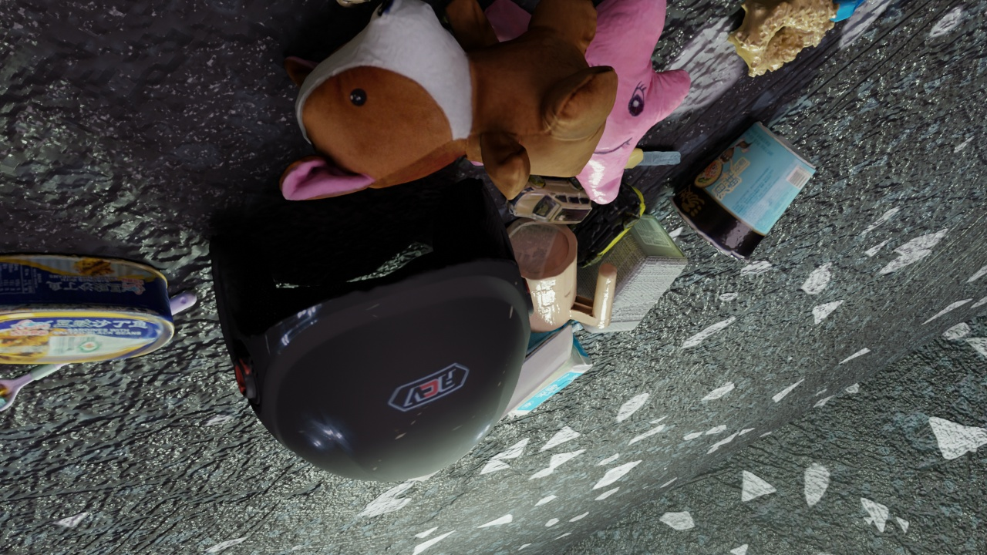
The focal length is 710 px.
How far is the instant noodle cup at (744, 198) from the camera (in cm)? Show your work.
Endpoints: (786, 141), (700, 235)
Real span ≈ 13.5 cm
Span in the image = √((786 − 700)² + (235 − 141)²) = 127 px
Distance from the camera = focal length × real span / span in the image = 710 × 13.5 / 127 = 75.5 cm
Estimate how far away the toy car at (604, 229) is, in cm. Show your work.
Endpoints: (643, 196), (577, 261)
Real span ≈ 9.7 cm
Span in the image = √((643 − 577)² + (261 − 196)²) = 93 px
Distance from the camera = focal length × real span / span in the image = 710 × 9.7 / 93 = 74.1 cm
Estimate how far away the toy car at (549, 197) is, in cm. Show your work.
Endpoints: (508, 202), (590, 210)
Real span ≈ 7.9 cm
Span in the image = √((590 − 508)² + (210 − 202)²) = 82 px
Distance from the camera = focal length × real span / span in the image = 710 × 7.9 / 82 = 68.4 cm
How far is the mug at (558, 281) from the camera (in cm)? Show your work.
Endpoints: (545, 222), (545, 332)
Real span ≈ 11.3 cm
Span in the image = 332 − 222 = 110 px
Distance from the camera = focal length × real span / span in the image = 710 × 11.3 / 110 = 72.9 cm
